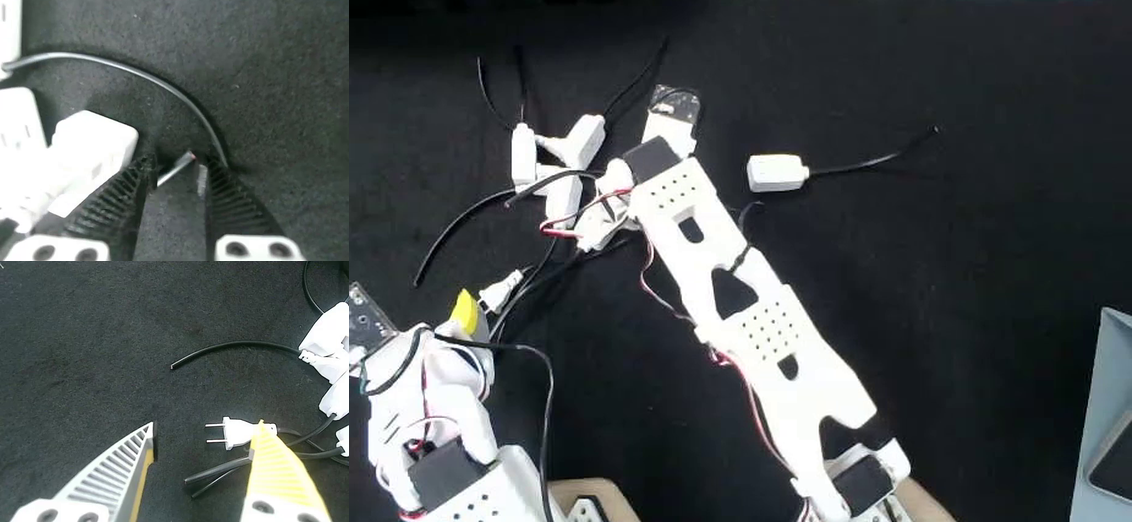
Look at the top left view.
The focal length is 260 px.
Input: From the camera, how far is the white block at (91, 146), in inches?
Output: ~4.3 inches.
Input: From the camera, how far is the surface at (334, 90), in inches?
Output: ~3.7 inches.
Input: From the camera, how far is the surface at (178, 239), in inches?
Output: ~5.4 inches.
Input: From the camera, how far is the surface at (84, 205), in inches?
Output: ~3.7 inches.
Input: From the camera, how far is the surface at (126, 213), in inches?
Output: ~3.6 inches.
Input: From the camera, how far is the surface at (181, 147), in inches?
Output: ~4.5 inches.
